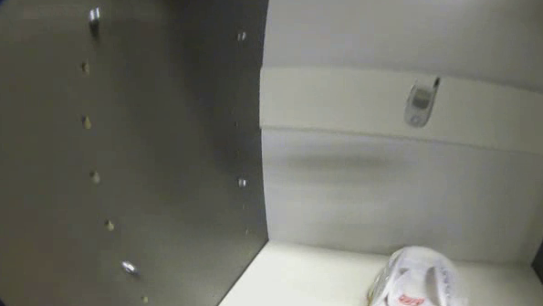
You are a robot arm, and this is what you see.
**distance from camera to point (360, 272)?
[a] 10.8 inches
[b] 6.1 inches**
[a]

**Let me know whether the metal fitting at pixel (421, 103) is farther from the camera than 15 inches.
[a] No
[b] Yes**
[a]

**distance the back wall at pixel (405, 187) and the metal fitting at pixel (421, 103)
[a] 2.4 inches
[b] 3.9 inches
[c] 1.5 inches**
[b]

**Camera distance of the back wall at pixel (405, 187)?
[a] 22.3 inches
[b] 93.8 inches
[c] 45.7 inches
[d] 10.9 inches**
[d]

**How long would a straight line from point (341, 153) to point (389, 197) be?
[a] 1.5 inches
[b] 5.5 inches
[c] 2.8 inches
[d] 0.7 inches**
[c]

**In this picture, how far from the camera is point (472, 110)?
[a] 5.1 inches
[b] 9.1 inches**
[b]

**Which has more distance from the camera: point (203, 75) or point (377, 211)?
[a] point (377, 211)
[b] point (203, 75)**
[a]

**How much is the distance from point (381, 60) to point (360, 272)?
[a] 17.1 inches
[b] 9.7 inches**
[b]

